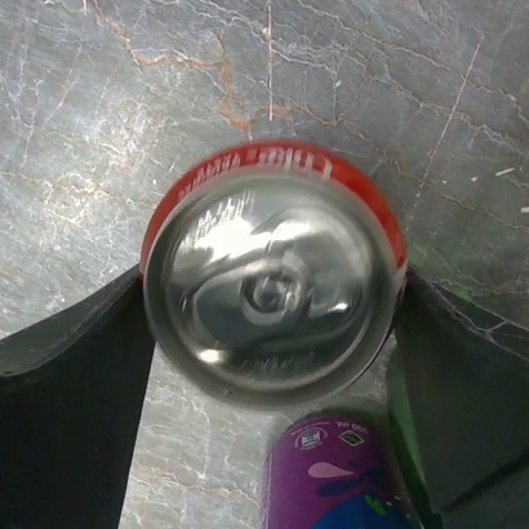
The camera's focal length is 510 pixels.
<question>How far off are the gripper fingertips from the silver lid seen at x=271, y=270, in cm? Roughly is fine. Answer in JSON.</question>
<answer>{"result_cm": 3}</answer>
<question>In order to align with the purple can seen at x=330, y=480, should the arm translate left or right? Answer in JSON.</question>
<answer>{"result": "right"}</answer>
